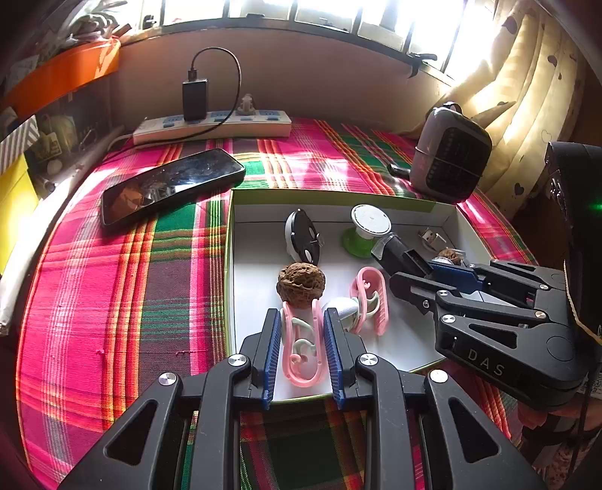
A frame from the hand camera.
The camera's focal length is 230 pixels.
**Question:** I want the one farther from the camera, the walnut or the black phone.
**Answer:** The black phone

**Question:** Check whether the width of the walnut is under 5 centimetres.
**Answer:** Yes

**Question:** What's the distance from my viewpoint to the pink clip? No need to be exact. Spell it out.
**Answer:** Twelve centimetres

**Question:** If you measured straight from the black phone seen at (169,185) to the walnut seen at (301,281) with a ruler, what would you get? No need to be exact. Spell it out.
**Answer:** Seventeen centimetres

